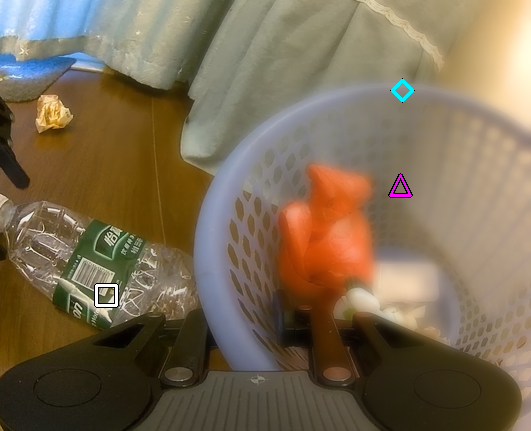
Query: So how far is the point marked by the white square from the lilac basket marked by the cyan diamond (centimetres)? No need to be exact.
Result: roughly 27cm
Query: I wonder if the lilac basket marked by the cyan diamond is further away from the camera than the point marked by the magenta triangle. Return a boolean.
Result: false
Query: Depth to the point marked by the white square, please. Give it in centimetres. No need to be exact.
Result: roughly 16cm
